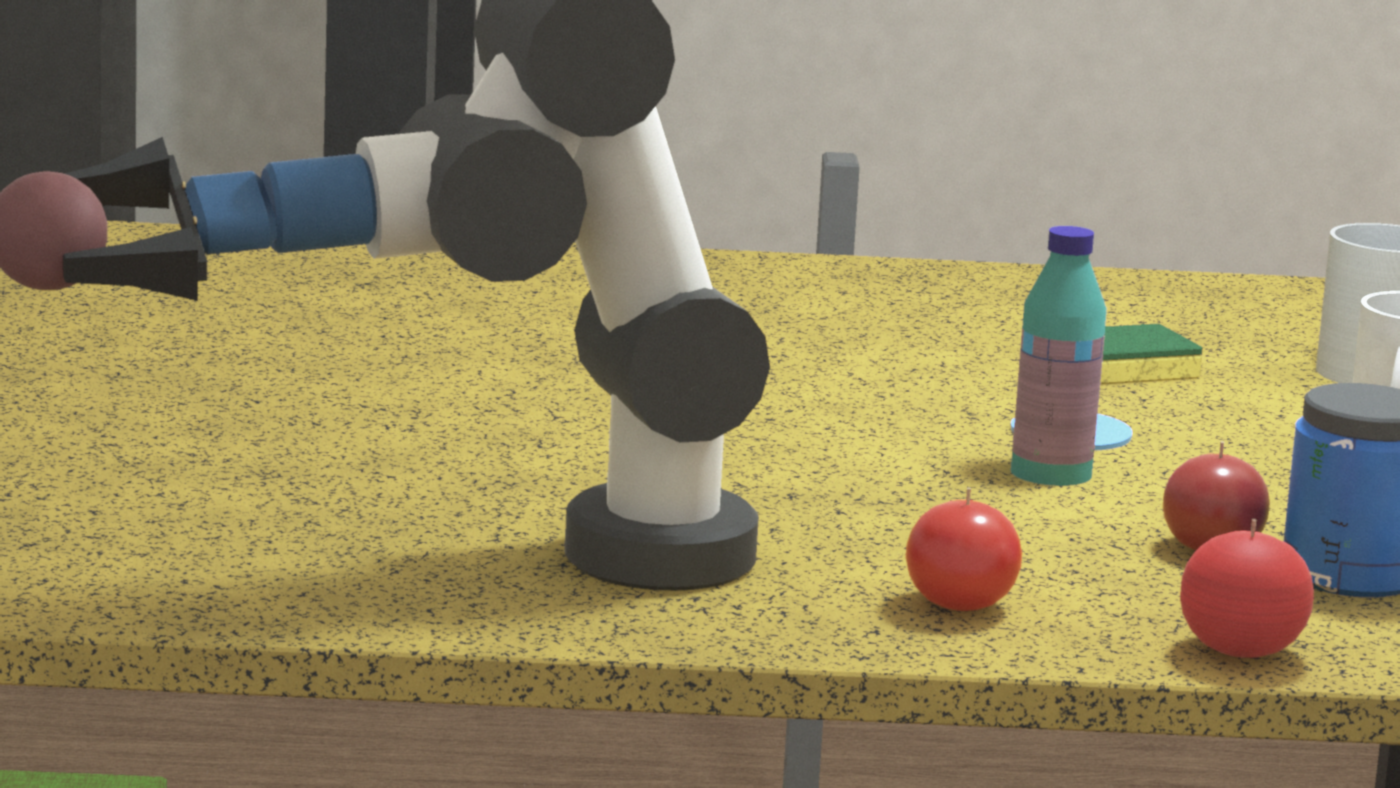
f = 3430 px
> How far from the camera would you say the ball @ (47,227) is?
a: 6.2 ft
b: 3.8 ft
a
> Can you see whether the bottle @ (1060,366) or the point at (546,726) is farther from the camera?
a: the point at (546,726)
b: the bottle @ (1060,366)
a
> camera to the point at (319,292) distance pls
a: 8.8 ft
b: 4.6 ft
a
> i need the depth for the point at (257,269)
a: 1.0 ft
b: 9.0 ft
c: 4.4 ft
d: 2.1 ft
b
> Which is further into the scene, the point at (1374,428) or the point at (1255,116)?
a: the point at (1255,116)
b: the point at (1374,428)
a
